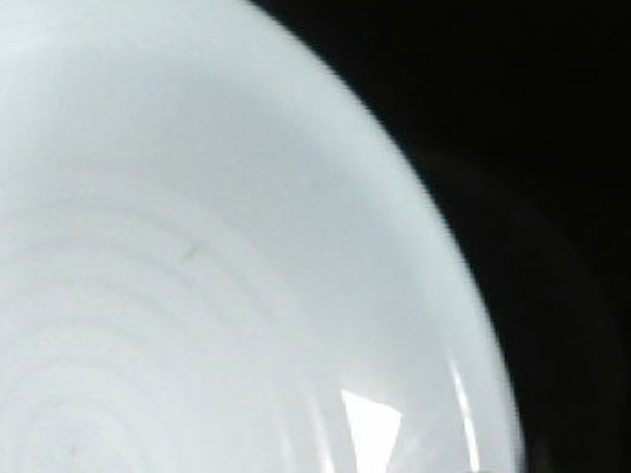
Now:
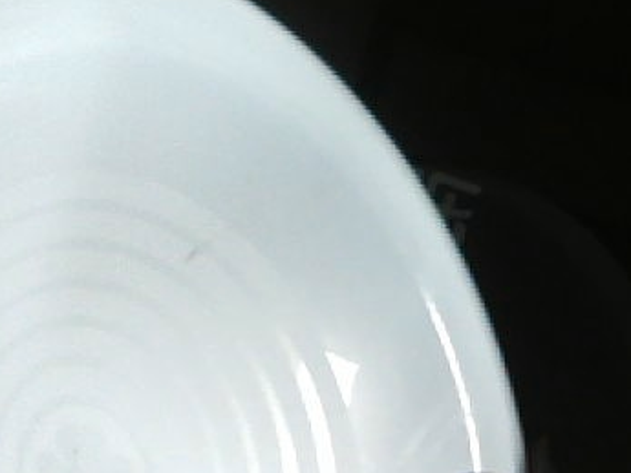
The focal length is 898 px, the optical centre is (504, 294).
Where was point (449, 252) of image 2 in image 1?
moved
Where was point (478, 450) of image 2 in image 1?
moved
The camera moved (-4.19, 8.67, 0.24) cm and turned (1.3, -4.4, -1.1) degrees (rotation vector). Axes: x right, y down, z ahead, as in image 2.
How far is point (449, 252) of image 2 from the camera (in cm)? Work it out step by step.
In image 1: it moved, so can't triangulate
Depth ~ 13.0 cm
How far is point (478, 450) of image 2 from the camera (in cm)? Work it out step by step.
In image 1: it moved, so can't triangulate
Depth ~ 12.7 cm
